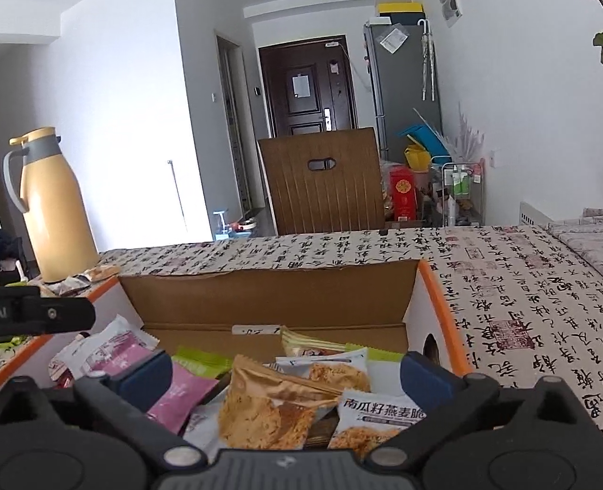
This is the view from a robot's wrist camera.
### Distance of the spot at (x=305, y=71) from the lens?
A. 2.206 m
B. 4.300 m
B

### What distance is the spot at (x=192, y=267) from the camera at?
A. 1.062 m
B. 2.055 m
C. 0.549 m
C

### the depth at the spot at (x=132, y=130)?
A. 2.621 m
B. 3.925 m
A

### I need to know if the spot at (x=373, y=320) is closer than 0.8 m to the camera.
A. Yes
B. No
A

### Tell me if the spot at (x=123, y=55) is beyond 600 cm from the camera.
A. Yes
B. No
B

